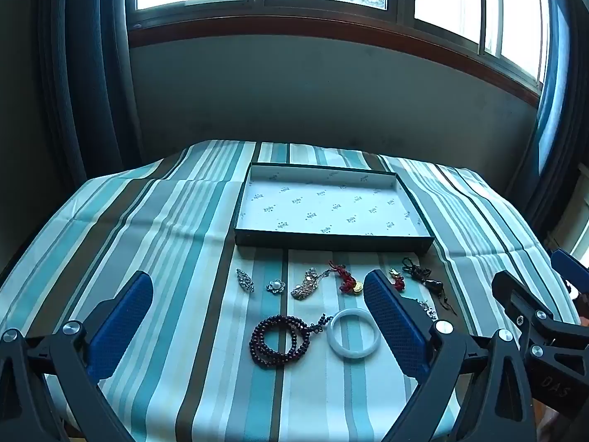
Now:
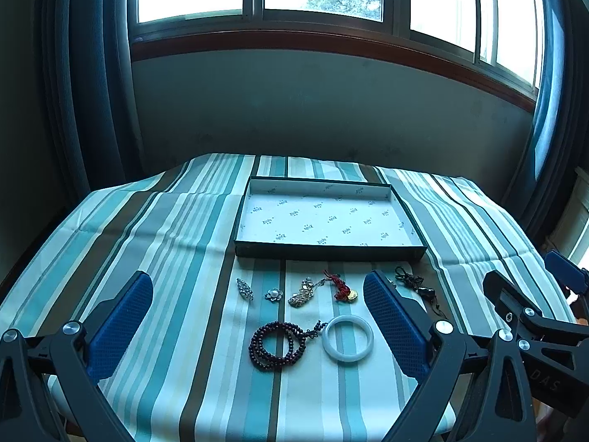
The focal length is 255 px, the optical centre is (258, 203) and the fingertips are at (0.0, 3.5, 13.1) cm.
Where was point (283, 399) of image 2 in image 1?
[285, 398]
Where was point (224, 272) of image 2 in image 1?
[223, 262]
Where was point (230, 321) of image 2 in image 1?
[229, 314]
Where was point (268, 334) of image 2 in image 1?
[270, 328]
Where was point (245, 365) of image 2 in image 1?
[245, 361]
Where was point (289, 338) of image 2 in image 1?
[292, 332]
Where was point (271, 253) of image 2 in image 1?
[273, 242]
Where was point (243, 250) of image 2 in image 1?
[243, 238]
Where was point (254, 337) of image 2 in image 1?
[255, 332]
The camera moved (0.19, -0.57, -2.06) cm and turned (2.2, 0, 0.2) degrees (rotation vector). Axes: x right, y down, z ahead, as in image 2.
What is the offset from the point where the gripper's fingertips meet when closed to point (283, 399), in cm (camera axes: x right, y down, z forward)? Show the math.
Same point in image 1: (285, 398)
Lens distortion: too large to triangulate
Depth by eye ≈ 22.0 cm
Right of the camera ≈ 2.8 cm
Down from the camera ≈ 21.6 cm
Offset = (right, down, depth) - fingertips = (2.8, 21.6, 22.0) - (0.0, 3.5, 13.1) = (2.8, 18.1, 8.9) cm
Would the fingertips close on that exact spot? no
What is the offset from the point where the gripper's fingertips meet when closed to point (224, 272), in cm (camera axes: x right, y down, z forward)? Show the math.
Same point in image 1: (223, 262)
Lens distortion: small
Corrected for the turn = (223, 262) rotated by (-2.2, 0, -0.2) degrees = (223, 273)
Disparity in x = 223 - 224 = -1 px, too small to triangulate
Depth by eye ≈ 38.1 cm
Right of the camera ≈ -5.2 cm
Down from the camera ≈ 10.5 cm
Offset = (right, down, depth) - fingertips = (-5.2, 10.5, 38.1) - (0.0, 3.5, 13.1) = (-5.2, 7.0, 25.0) cm
Would the fingertips close on that exact spot? no
